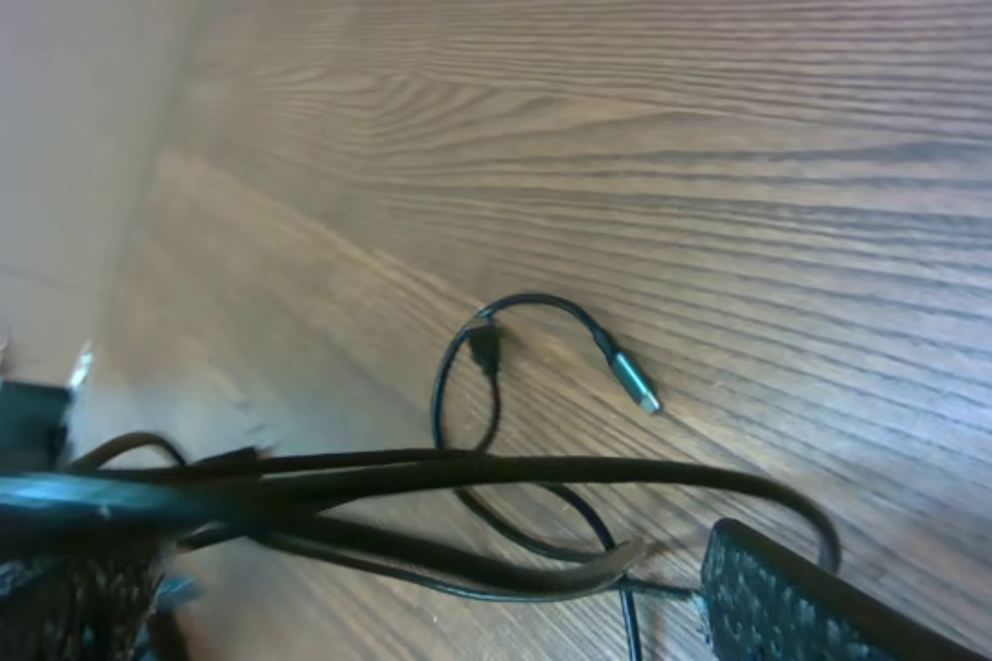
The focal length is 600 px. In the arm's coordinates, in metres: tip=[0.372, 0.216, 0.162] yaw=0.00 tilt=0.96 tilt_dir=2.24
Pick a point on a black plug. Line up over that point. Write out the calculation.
Black plug: at (482, 329)
Spot straight below the gripper: (749, 517)
Offset right in the image ≈ -0.127 m
Offset up in the image ≈ 0.095 m
Image right, in the arm's axes = (cos(yaw), sin(yaw)) = (cos(0.00), sin(0.00)) = (1.000, 0.000)
Image up, in the arm's axes = (-sin(yaw), cos(yaw)) = (0.000, 1.000)
Move = offset right × image right + offset up × image up = -0.127 × (1.000, 0.000) + 0.095 × (0.000, 1.000) = (-0.127, 0.095) m
Goal = tip + move = (0.372, 0.216) + (-0.127, 0.095) = (0.245, 0.311) m
Length of the move = √((-0.127)² + 0.095²) = 0.159 m
Lined up before moving (within 0.02 m)? 0.159 ≥ 0.02, so no
